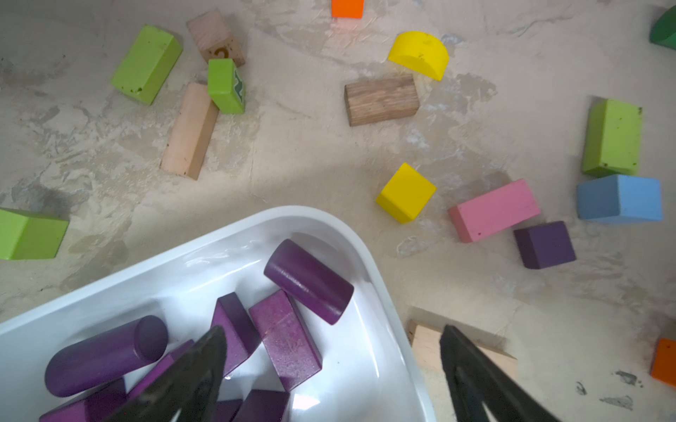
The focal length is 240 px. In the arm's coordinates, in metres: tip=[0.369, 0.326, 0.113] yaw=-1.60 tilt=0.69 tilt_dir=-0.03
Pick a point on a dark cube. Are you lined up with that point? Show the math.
Dark cube: at (544, 245)
Going straight down, the gripper lands at: (335, 312)
Offset right in the picture ≈ 0.162 m
Offset up in the picture ≈ 0.045 m
Picture right, in the arm's axes = (cos(yaw), sin(yaw)) = (cos(-1.60), sin(-1.60)) = (-0.029, -1.000)
Picture up, in the arm's axes = (-sin(yaw), cos(yaw)) = (1.000, -0.029)
Move = offset right · picture right + offset up · picture up = 0.162 · (-0.029, -1.000) + 0.045 · (1.000, -0.029) = (0.040, -0.163) m
New position = tip + move = (0.369, 0.326) + (0.040, -0.163) = (0.409, 0.163) m
Length of the move = √(0.040² + (-0.163)²) = 0.168 m
Lined up (within 0.02 m)? 0.168 ≥ 0.02, so no
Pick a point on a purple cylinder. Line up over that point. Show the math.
Purple cylinder: at (308, 281)
Going straight down, the gripper lands at: (335, 312)
Offset right in the picture ≈ -0.020 m
Offset up in the picture ≈ 0.019 m
Picture right, in the arm's axes = (cos(yaw), sin(yaw)) = (cos(-1.60), sin(-1.60)) = (-0.029, -1.000)
Picture up, in the arm's axes = (-sin(yaw), cos(yaw)) = (1.000, -0.029)
Move = offset right · picture right + offset up · picture up = -0.020 · (-0.029, -1.000) + 0.019 · (1.000, -0.029) = (0.020, 0.019) m
New position = tip + move = (0.369, 0.326) + (0.020, 0.019) = (0.389, 0.345) m
Length of the move = √(0.020² + 0.019²) = 0.028 m
Lined up before moving (within 0.02 m)? 0.028 ≥ 0.02, so no
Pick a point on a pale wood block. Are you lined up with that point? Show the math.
Pale wood block: at (425, 345)
Going straight down, the gripper lands at: (335, 312)
Offset right in the picture ≈ 0.066 m
Offset up in the picture ≈ -0.023 m
Picture right, in the arm's axes = (cos(yaw), sin(yaw)) = (cos(-1.60), sin(-1.60)) = (-0.029, -1.000)
Picture up, in the arm's axes = (-sin(yaw), cos(yaw)) = (1.000, -0.029)
Move = offset right · picture right + offset up · picture up = 0.066 · (-0.029, -1.000) + (-0.023) · (1.000, -0.029) = (-0.025, -0.065) m
New position = tip + move = (0.369, 0.326) + (-0.025, -0.065) = (0.344, 0.261) m
Length of the move = √((-0.025)² + (-0.065)²) = 0.070 m
Lined up (within 0.02 m)? 0.070 ≥ 0.02, so no
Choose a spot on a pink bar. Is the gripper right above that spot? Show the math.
Pink bar: at (494, 209)
Going straight down, the gripper lands at: (335, 312)
Offset right in the picture ≈ 0.125 m
Offset up in the picture ≈ 0.071 m
Picture right, in the arm's axes = (cos(yaw), sin(yaw)) = (cos(-1.60), sin(-1.60)) = (-0.029, -1.000)
Picture up, in the arm's axes = (-sin(yaw), cos(yaw)) = (1.000, -0.029)
Move = offset right · picture right + offset up · picture up = 0.125 · (-0.029, -1.000) + 0.071 · (1.000, -0.029) = (0.067, -0.127) m
New position = tip + move = (0.369, 0.326) + (0.067, -0.127) = (0.436, 0.199) m
Length of the move = √(0.067² + (-0.127)²) = 0.144 m
Lined up (within 0.02 m)? 0.144 ≥ 0.02, so no
